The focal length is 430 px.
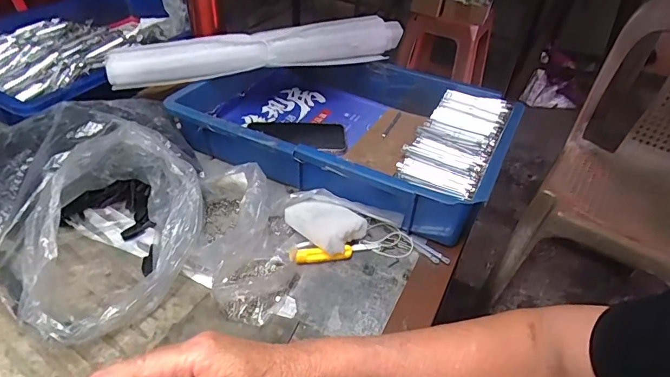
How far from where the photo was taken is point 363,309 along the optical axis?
436mm

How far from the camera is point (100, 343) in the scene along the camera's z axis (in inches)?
15.50

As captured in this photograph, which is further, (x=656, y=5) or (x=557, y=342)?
(x=656, y=5)

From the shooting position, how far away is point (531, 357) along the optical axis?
0.303 metres

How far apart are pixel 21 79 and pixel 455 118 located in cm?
60.1

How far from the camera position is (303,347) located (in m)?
0.295

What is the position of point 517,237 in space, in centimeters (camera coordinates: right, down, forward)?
(42.9, 11.5, 102.3)

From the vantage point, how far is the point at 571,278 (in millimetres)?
1213

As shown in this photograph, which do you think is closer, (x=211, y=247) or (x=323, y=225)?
(x=211, y=247)

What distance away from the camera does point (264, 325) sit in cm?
41.3

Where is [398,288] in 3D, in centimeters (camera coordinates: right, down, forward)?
(6.6, 10.4, 45.3)

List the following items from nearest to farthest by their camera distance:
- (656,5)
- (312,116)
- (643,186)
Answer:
(312,116), (656,5), (643,186)

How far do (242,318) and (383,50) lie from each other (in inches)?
18.37

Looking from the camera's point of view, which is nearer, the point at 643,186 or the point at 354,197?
the point at 354,197

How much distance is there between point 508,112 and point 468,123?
60mm

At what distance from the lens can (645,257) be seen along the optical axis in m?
0.825

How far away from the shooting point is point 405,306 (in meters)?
0.437

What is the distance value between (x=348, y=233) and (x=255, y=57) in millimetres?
303

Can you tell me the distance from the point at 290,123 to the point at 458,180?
265 mm

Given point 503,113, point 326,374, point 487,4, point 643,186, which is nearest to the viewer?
point 326,374

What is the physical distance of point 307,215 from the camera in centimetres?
49.5

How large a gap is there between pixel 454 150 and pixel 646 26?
57.8cm

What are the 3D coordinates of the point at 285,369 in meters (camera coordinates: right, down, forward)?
(-0.031, 0.114, 0.275)
